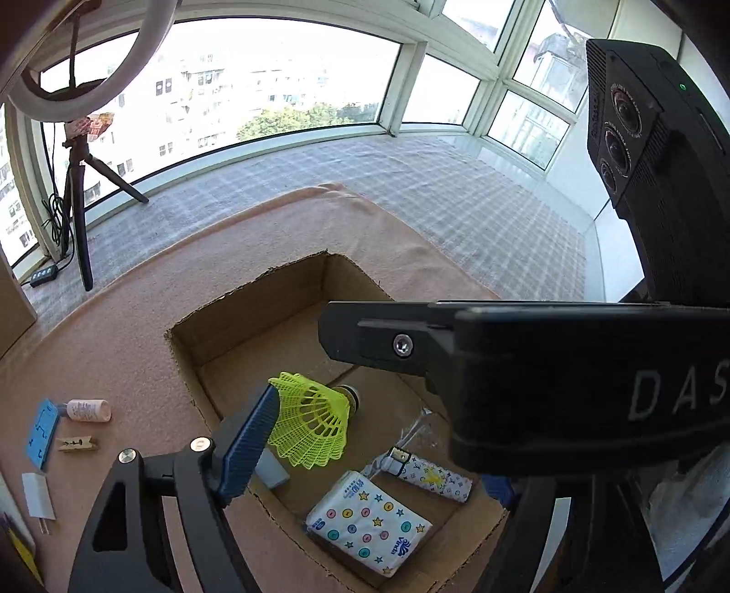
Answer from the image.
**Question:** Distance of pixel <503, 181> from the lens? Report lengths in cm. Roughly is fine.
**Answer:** 77 cm

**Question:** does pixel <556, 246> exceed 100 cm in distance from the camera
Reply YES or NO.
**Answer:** NO

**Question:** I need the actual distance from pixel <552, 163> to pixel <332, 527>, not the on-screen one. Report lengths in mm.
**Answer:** 1532 mm

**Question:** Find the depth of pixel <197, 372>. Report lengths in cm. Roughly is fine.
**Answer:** 21 cm

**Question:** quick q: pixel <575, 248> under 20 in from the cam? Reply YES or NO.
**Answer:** NO

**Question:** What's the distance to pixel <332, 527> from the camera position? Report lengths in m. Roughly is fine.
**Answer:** 0.14 m

